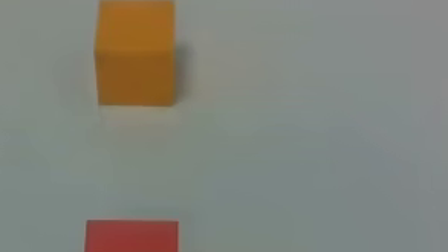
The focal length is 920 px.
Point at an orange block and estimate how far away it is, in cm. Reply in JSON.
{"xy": [136, 28], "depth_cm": 48.4}
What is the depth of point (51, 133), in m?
0.496
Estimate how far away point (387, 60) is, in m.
0.523
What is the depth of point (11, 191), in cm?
47.2
